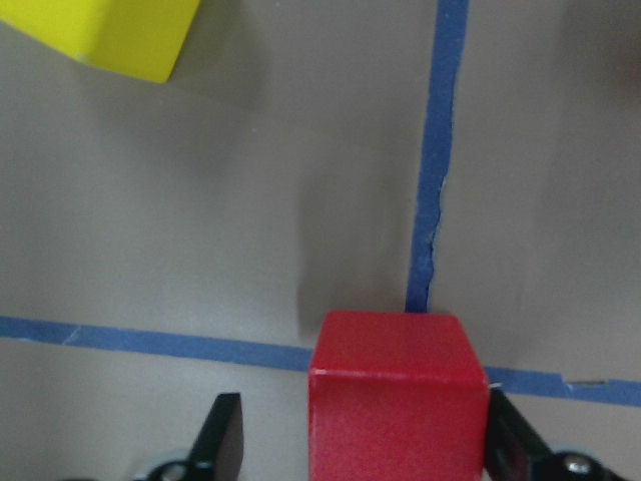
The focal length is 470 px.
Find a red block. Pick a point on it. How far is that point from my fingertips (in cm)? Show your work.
Where the fingertips would meet: at (356, 408), depth ~ 16.0 cm
Red block: at (396, 396), depth ~ 13.0 cm
Ahead = object depth - fingertip depth = 13.0 - 16.0 = -3.0 cm
Right of the fingertips ~ 0.9 cm
Down from the fingertips ~ -1.4 cm
Total distance = sqrt(ahead**2 + right**2 + down**2) = sqrt((-3.0)**2 + 0.9**2 + (-1.4)**2) = 3.4 cm
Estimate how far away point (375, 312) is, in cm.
17.6
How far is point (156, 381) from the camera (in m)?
0.194
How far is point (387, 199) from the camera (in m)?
0.168
